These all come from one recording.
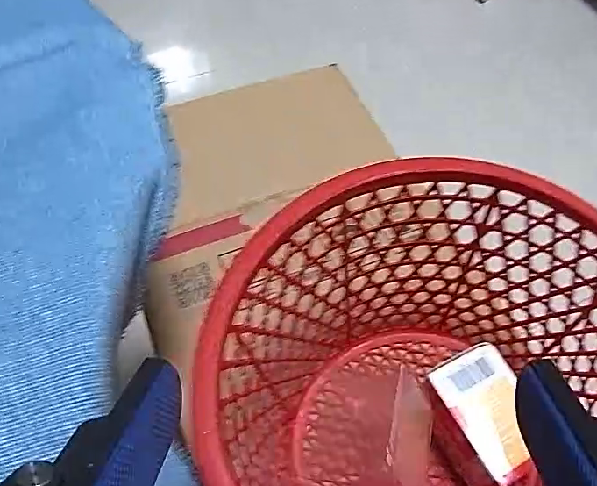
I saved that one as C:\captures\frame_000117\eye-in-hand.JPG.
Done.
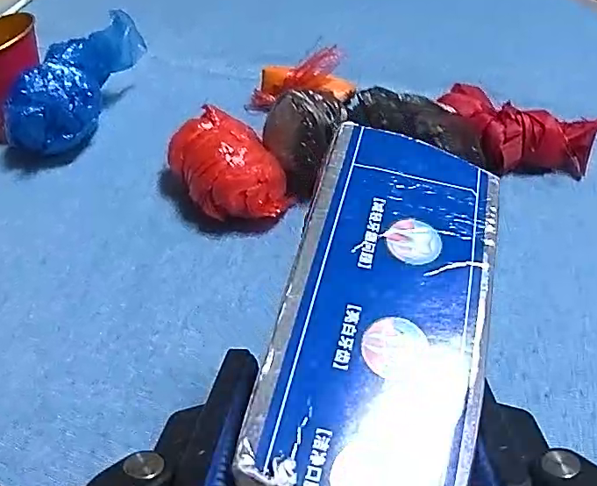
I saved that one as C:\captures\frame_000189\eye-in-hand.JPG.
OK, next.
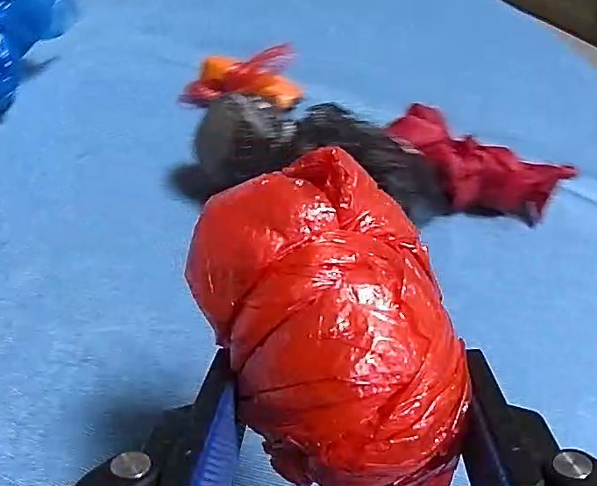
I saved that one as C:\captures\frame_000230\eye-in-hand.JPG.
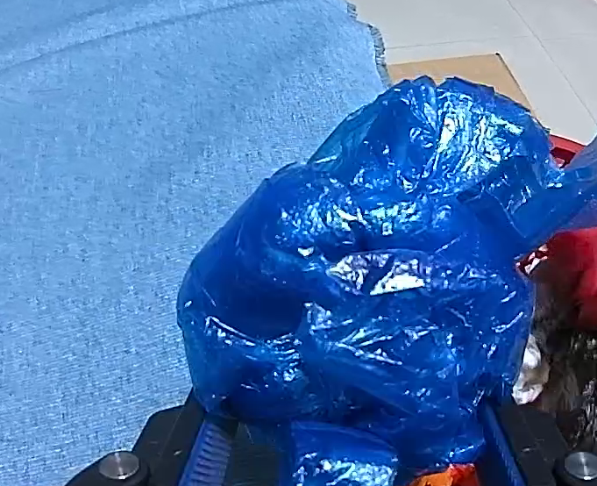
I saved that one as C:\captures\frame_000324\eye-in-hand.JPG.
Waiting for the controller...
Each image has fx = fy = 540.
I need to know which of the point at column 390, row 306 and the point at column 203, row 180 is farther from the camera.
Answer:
the point at column 203, row 180
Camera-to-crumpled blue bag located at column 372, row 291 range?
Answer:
about 3.3 inches
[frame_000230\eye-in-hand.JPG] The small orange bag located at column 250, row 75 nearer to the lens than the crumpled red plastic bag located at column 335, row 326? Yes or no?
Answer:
no
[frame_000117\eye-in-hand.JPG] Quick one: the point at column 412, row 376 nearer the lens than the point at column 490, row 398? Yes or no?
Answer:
no
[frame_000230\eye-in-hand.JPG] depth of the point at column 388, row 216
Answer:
about 4.5 inches
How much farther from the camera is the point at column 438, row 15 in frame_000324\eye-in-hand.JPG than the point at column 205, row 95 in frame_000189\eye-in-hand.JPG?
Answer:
34.8 inches
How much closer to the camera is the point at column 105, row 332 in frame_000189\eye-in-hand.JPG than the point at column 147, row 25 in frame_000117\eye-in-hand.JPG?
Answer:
40.7 inches
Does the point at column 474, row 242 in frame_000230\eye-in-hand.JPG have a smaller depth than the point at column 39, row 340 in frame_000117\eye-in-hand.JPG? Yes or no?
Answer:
no
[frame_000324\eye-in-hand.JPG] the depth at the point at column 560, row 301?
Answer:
about 10.0 inches
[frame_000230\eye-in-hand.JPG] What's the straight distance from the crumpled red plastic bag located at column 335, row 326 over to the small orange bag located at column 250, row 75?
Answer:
about 10.4 inches
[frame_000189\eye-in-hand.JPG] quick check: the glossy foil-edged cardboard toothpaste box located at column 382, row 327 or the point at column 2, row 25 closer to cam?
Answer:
the glossy foil-edged cardboard toothpaste box located at column 382, row 327
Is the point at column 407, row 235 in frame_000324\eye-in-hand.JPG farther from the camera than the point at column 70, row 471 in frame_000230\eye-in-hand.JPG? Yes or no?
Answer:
no
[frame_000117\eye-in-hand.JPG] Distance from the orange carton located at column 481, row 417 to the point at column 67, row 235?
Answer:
about 8.7 inches
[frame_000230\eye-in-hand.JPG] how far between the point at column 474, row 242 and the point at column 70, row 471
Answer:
about 9.7 inches
